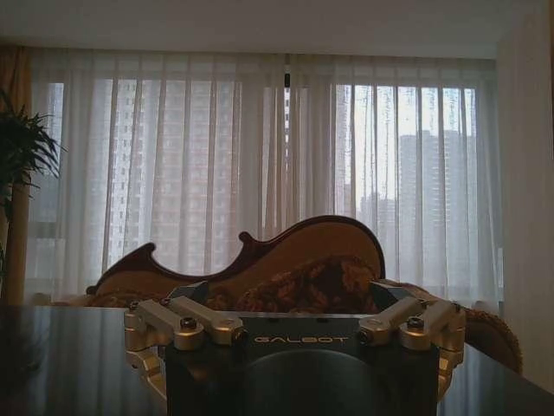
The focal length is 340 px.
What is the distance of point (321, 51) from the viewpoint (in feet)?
7.869

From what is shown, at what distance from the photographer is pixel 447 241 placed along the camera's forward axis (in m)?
2.565

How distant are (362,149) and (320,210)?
22.78 inches

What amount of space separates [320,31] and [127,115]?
1.553 m

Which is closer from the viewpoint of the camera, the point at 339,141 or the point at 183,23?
the point at 183,23

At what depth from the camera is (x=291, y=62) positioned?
2.673 meters

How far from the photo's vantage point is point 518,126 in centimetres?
194.4

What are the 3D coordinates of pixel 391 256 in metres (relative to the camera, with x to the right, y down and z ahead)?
(0.888, 0.343, 2.552)

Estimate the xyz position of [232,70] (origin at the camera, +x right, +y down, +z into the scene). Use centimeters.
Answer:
(-32.5, -109.5, 263.7)

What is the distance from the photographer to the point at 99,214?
100.21 inches

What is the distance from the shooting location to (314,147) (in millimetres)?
2633

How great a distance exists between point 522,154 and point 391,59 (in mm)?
1265

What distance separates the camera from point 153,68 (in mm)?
2627

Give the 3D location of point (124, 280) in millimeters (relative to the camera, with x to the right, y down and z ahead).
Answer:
(-833, 387, 1872)

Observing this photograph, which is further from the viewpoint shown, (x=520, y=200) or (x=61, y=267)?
(x=61, y=267)

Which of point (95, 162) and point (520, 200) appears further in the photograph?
point (95, 162)

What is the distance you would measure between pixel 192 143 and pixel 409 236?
1.794m

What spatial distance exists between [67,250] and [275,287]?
178.0 cm

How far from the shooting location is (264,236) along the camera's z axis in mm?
2545

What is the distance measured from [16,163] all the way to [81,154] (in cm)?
71.4

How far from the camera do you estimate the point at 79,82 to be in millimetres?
2624
